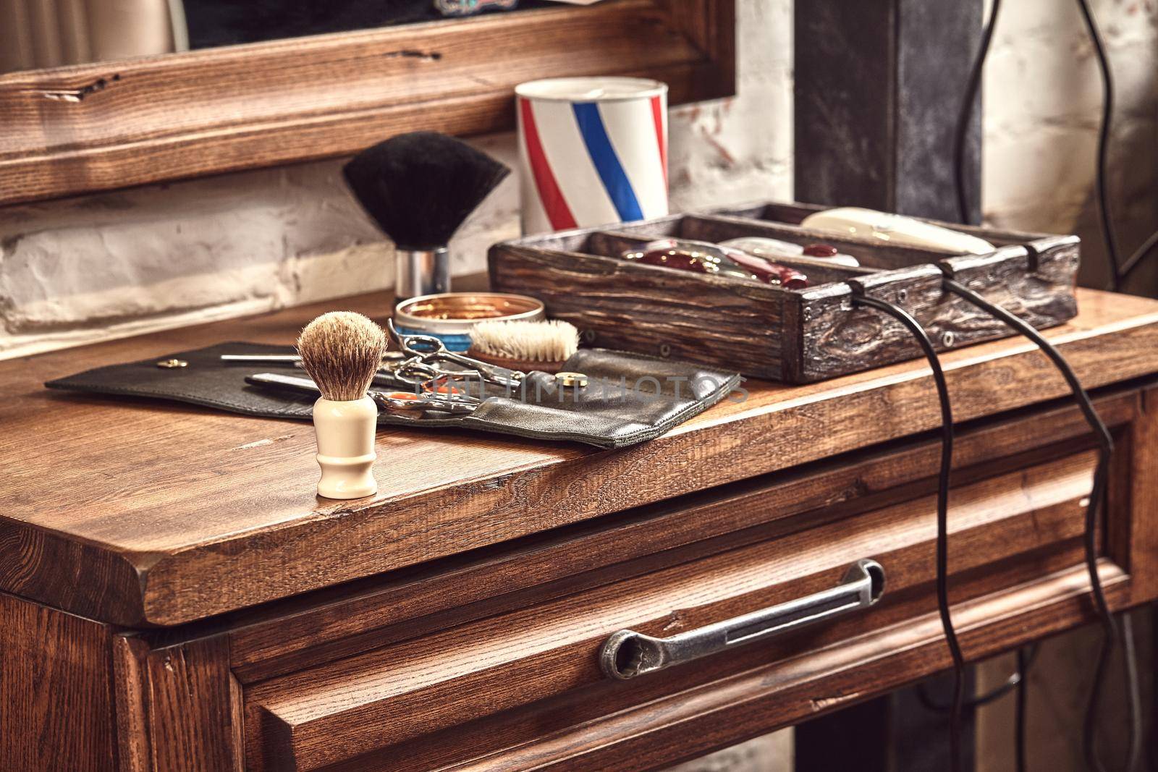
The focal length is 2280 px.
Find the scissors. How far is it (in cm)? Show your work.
Pixel: (378, 396)
Edges: (246, 378), (478, 405)
Apparent span = √((478 - 246)² + (405 - 378)²) = 234 px
Actual span ≈ 13.8 cm
Distance from the camera = focal length × actual span / apparent span = 2280 × 13.8 / 234 = 134.5 cm
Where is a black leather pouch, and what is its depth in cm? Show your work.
Pixel: (520, 412)
Edges: (45, 383), (717, 401)
Apparent span = √((717 - 45)² + (401 - 383)²) = 672 px
Actual span ≈ 40.8 cm
Distance from the camera = focal length × actual span / apparent span = 2280 × 40.8 / 672 = 138.4 cm
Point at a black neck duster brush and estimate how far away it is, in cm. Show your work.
Pixel: (422, 200)
Edges: (414, 297), (426, 131)
Apparent span = √((426 - 414)² + (297 - 131)²) = 166 px
Actual span ≈ 11.5 cm
Distance from the camera = focal length × actual span / apparent span = 2280 × 11.5 / 166 = 158.0 cm
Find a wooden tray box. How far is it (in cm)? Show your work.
Pixel: (781, 314)
Edges: (493, 286), (1072, 295)
Apparent span = √((1072 - 493)² + (295 - 286)²) = 579 px
Actual span ≈ 38.0 cm
Distance from the camera = focal length × actual span / apparent span = 2280 × 38.0 / 579 = 149.6 cm
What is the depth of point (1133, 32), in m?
2.29
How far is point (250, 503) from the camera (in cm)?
122.8
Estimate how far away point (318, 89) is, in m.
1.68
